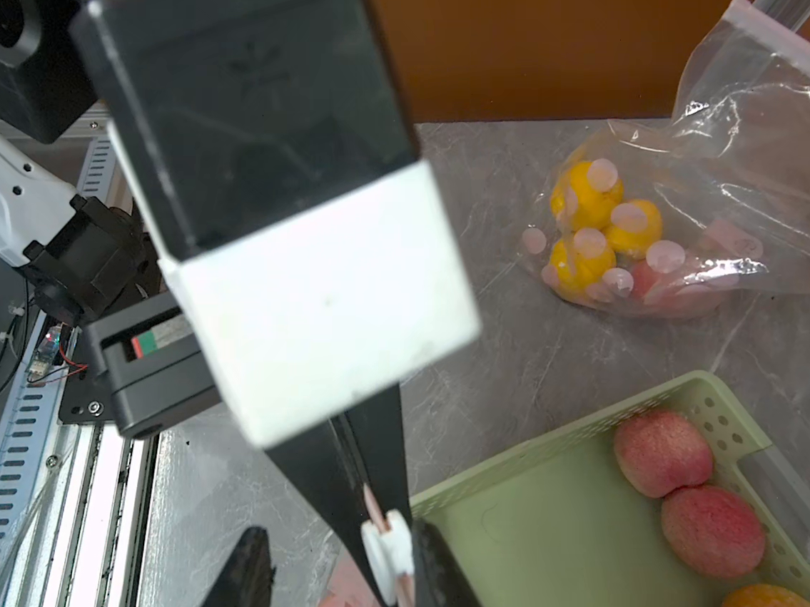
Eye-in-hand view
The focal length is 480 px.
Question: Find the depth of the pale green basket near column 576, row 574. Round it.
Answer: 38 centimeters

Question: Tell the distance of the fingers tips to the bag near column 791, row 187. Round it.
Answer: 43 centimeters

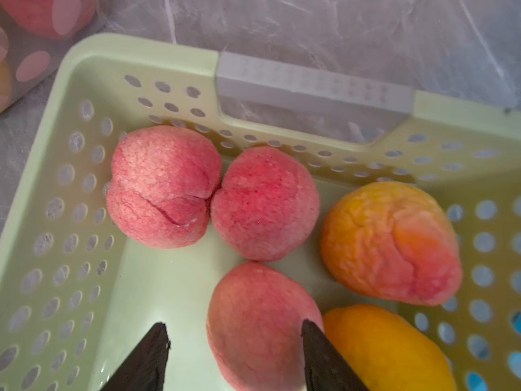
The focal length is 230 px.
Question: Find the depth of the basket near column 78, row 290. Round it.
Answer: 13 centimeters

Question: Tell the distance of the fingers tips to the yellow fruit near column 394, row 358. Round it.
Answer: 7 centimeters

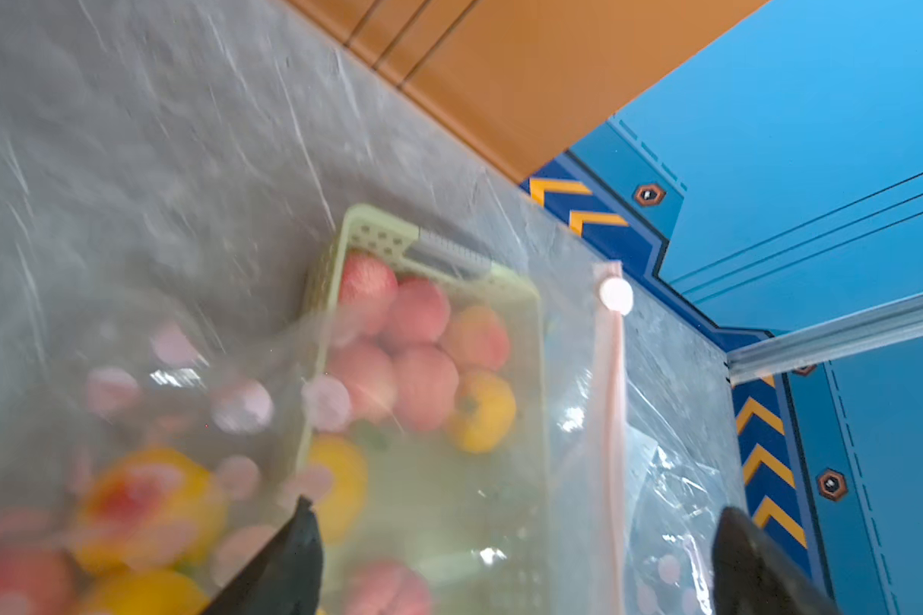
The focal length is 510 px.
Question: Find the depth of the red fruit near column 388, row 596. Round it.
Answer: 33 centimeters

